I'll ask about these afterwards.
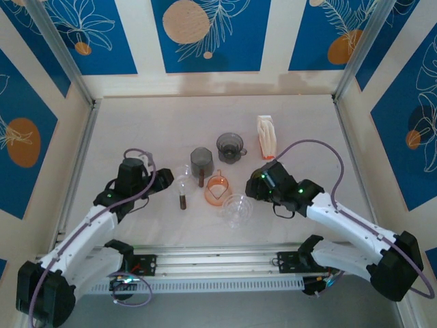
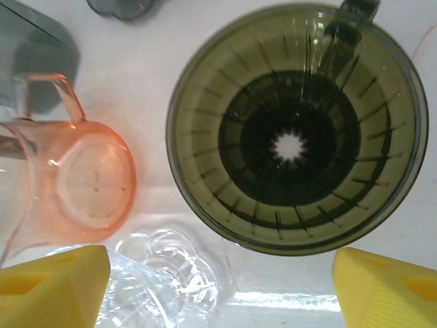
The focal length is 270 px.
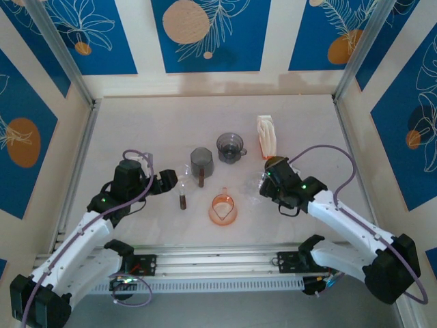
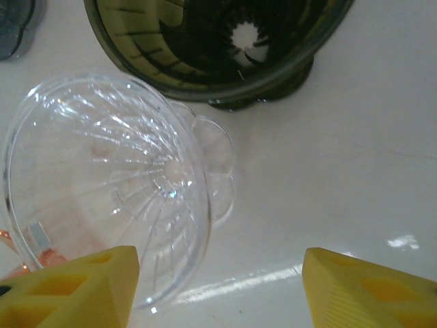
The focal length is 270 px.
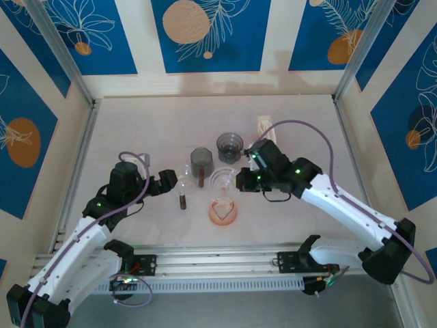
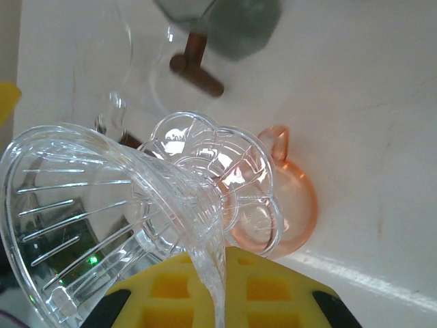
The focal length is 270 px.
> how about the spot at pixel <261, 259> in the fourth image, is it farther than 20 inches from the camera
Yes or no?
no
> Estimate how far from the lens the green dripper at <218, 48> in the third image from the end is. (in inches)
Approximately 6.3 inches.
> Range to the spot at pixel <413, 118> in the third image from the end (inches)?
Estimated at 5.9 inches.
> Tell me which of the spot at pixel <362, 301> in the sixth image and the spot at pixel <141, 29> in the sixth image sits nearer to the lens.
Going with the spot at pixel <362, 301> in the sixth image.
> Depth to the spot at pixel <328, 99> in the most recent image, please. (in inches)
Looks like 9.9 inches.
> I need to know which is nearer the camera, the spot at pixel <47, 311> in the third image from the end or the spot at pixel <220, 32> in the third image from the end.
It's the spot at pixel <47, 311> in the third image from the end.
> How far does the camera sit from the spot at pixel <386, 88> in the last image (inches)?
It's roughly 9.0 inches from the lens.
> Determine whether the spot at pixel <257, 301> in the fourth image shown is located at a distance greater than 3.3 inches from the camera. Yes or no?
yes
